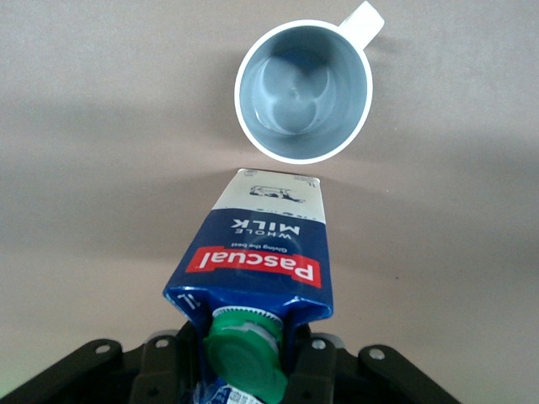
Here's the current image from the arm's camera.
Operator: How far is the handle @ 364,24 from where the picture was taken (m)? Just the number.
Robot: 0.195
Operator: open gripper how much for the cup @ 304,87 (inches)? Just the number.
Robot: 3.1
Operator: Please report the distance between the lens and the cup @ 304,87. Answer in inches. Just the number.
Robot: 11.1
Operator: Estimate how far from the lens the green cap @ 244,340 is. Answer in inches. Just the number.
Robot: 4.3
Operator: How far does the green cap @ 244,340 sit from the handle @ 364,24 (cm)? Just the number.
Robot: 18.8
